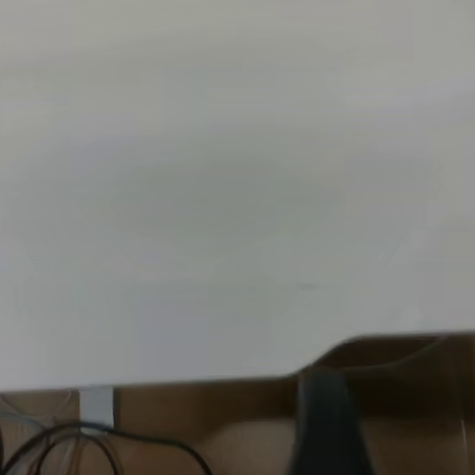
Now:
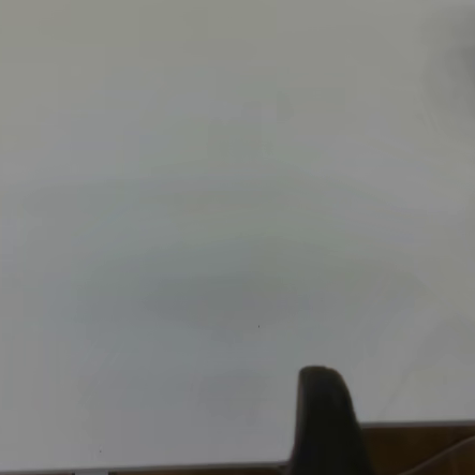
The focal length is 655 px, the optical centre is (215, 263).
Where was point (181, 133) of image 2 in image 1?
[172, 26]
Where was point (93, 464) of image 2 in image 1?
[95, 381]
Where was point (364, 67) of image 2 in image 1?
out of view
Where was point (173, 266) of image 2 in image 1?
[167, 176]
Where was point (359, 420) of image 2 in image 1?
[361, 332]
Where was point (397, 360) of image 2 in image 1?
[400, 271]
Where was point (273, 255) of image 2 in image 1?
[274, 163]
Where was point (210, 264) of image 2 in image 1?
[207, 173]
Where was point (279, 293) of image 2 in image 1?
[279, 203]
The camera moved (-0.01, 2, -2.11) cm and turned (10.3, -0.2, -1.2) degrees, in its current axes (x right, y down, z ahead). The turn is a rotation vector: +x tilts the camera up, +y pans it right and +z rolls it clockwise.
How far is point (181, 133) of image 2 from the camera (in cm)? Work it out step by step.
Match in image 1: (172, 26)
Lens distortion: small
With the camera's turn undone = (172, 26) rotated by (-10.3, 0.2, 1.2) degrees = (180, 152)
Parallax in y = 152 - 133 = 19 px
Pixels from centre = 152 - 263 = -111 px
Depth = (focal length * move down - pixels from centre * move ahead) / parallax = (655 * 2 - (-111) * (-2.11)) / 19 = (1310 - 234.21) / 19 = 1075.79 / 19 = 56.6 cm
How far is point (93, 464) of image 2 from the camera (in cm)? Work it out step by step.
Match in image 1: (95, 381)
Lens distortion: small
With the camera's turn undone = (95, 381) rotated by (-10.3, 0.2, 1.2) degrees = (88, 505)
Parallax in y = 505 - 464 = 41 px
Pixels from centre = 505 - 263 = 242 px
Depth = (focal length * move down - pixels from centre * move ahead) / parallax = (655 * 2 - 242 * (-2.11)) / 41 = (1310 - (-510.62)) / 41 = 1820.62 / 41 = 44.4 cm
